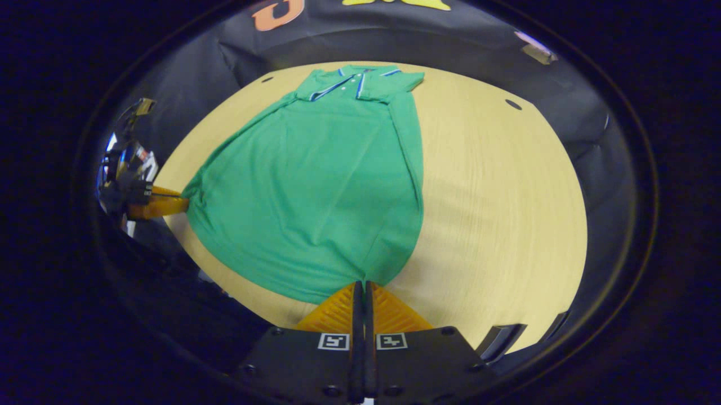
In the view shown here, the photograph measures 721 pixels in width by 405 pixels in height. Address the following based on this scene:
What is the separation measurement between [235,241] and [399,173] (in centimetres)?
21.1

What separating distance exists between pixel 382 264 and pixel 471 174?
158mm

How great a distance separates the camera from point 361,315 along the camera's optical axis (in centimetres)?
9.3

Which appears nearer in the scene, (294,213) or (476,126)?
(294,213)

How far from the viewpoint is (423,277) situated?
147mm

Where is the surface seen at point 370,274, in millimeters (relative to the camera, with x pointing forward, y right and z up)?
(152, 8, -68)

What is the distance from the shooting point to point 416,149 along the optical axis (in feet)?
0.69

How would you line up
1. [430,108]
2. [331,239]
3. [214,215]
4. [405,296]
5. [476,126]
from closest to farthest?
[405,296] → [331,239] → [214,215] → [476,126] → [430,108]

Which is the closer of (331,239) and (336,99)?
(331,239)

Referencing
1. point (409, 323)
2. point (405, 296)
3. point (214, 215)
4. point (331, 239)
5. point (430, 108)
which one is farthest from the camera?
point (430, 108)

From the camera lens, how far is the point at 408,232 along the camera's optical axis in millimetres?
167

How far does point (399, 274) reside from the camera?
150 mm

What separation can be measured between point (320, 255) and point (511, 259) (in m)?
0.20

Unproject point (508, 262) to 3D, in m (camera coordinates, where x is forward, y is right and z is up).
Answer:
(0.138, 0.157, -0.068)

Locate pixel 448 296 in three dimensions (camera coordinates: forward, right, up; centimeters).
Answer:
(13.5, 7.9, -9.3)

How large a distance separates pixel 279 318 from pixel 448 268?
0.17 metres

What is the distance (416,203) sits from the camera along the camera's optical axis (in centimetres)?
17.9

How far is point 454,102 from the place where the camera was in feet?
0.89

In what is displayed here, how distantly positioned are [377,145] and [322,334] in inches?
8.84

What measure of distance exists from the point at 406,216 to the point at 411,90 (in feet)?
1.03

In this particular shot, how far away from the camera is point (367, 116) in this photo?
0.25 m

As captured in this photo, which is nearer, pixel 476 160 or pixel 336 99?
pixel 476 160

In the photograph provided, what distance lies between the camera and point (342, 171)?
8.09 inches
